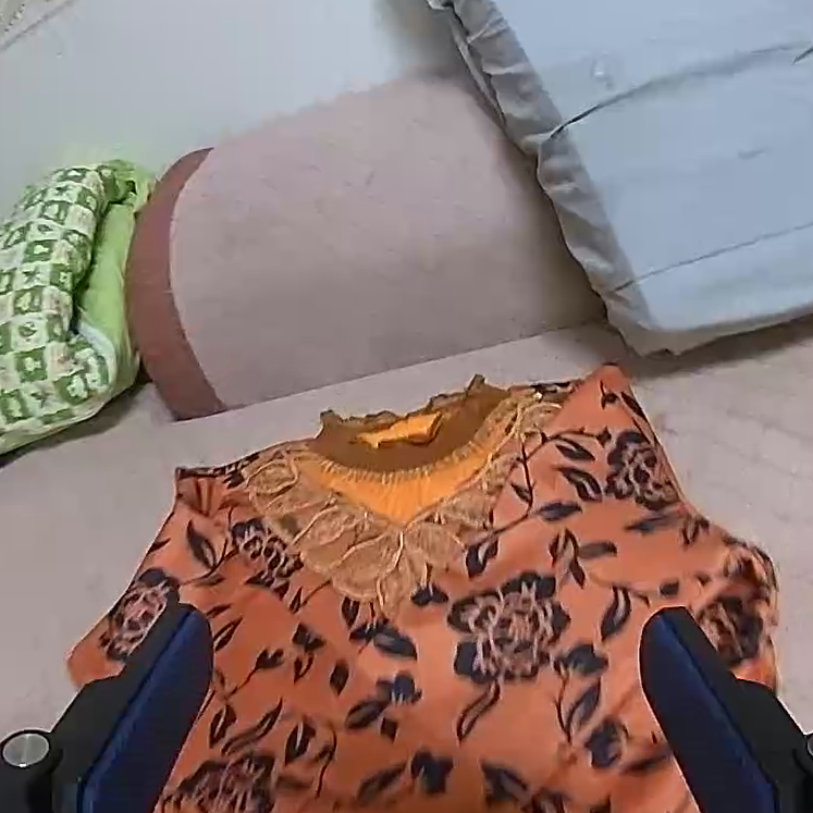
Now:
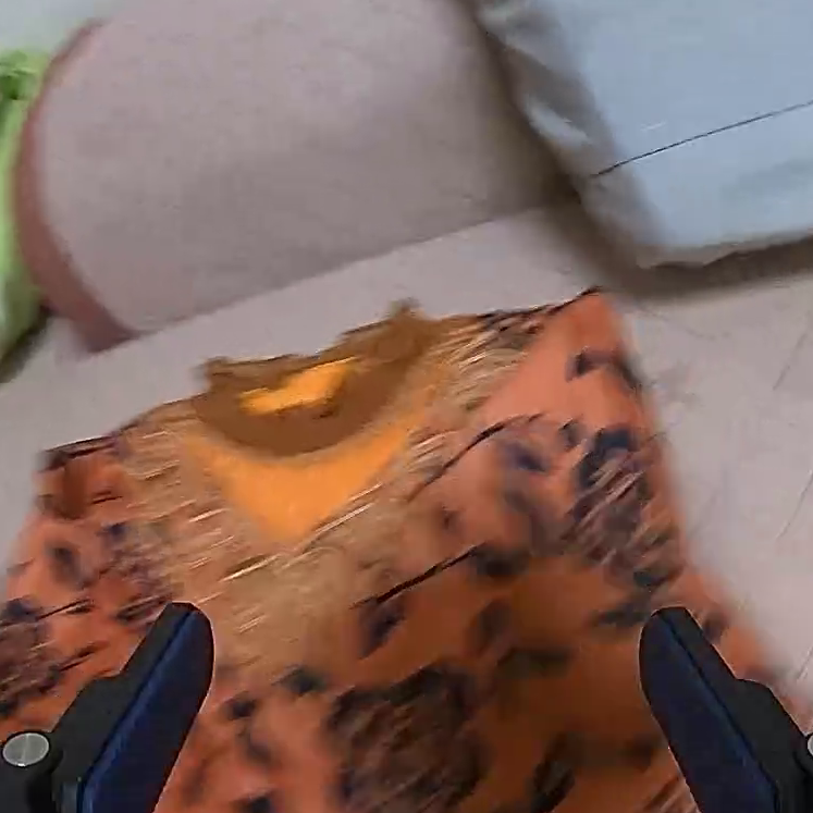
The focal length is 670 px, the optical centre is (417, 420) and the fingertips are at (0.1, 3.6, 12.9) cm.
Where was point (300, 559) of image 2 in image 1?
[407, 534]
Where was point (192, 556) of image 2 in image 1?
[311, 540]
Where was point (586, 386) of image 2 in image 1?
[612, 413]
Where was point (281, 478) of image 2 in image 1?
[385, 487]
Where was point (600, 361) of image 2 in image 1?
[620, 400]
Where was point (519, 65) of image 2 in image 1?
[569, 221]
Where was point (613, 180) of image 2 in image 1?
[627, 291]
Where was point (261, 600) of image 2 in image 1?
[376, 561]
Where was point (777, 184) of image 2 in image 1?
[735, 290]
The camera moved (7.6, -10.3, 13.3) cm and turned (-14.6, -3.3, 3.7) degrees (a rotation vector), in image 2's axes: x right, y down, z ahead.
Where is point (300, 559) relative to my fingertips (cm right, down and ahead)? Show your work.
In image 1: (407, 534)
Lens distortion: small
With the camera's turn undone = (407, 534) rotated by (14.6, 3.3, -3.7) degrees = (447, 361)
Shift in y = 361 - 559 = -198 px
Pixels from centre = 361 - 420 = -59 px
Depth = (focal length * move down - pixels from centre * move ahead) / shift = (670 * (-10.3) - (-59) * 13.3) / (-198) = (-6901 - (-784.7)) / (-198) = -6116.3 / (-198) = 30.9 cm
Right of the camera ~ -5.5 cm
Down from the camera ~ 6.6 cm
From the fingertips = (right, down, depth) - fingertips = (-5.5, 6.6, 30.9) - (0.1, 3.6, 12.9) = (-5.6, 3.0, 18.0) cm
Between the fingers? no
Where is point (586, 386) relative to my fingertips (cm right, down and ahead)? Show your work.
In image 1: (612, 413)
Lens distortion: small
With the camera's turn undone = (612, 413) rotated by (14.6, 3.3, -3.7) degrees = (657, 221)
Shift in y = 221 - 386 = -165 px
Pixels from centre = 221 - 420 = -199 px
Depth = (focal length * move down - pixels from centre * move ahead) / shift = (670 * (-10.3) - (-199) * 13.3) / (-165) = (-6901 - (-2646.7)) / (-165) = -4254.3 / (-165) = 25.8 cm
Right of the camera ~ 6.7 cm
Down from the camera ~ -1.3 cm
From the fingertips = (right, down, depth) - fingertips = (6.7, -1.3, 25.8) - (0.1, 3.6, 12.9) = (6.6, -4.9, 12.9) cm
Between the fingers? no
